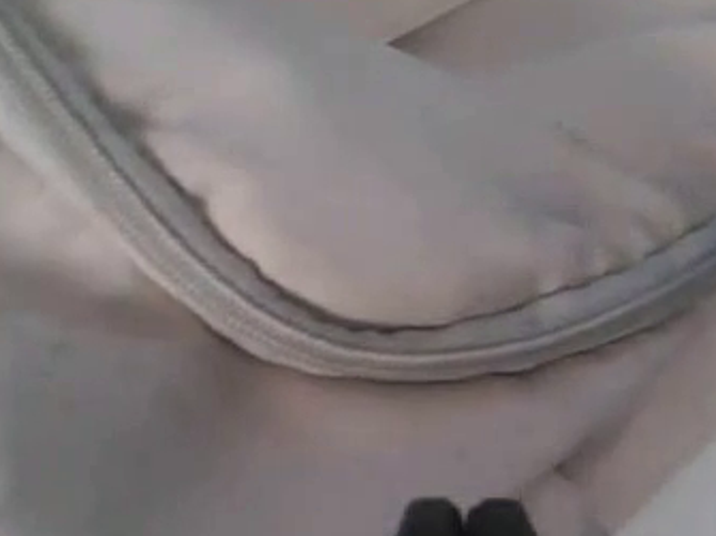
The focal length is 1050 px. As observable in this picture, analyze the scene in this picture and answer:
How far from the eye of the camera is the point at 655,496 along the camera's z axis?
0.38 m

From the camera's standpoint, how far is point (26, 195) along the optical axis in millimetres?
266

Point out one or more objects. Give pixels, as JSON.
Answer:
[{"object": "zipper", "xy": [390, 342]}]

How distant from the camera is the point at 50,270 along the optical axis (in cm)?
26.0

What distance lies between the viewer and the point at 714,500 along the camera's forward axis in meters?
0.39

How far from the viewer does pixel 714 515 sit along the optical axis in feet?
1.28
